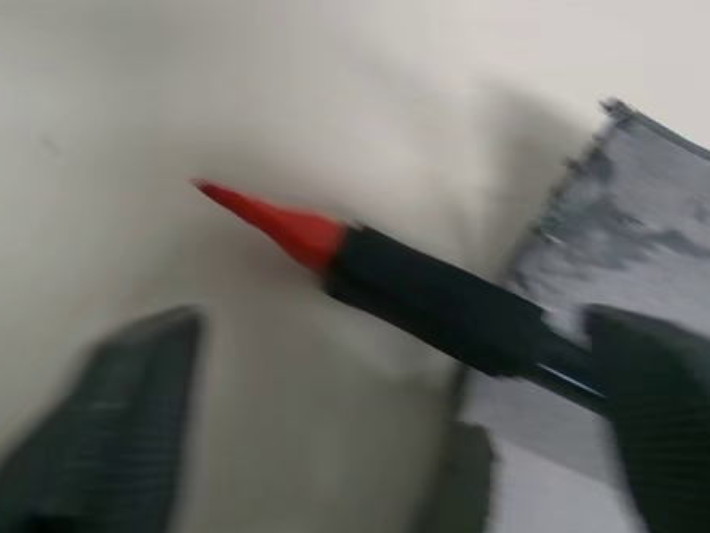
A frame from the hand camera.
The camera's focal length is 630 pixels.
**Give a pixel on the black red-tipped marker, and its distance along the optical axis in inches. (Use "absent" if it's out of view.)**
(425, 304), 4.8 inches

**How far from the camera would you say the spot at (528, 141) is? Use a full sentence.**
The range from the camera to the spot at (528, 141) is 5.9 inches.

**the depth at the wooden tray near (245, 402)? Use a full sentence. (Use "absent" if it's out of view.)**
absent

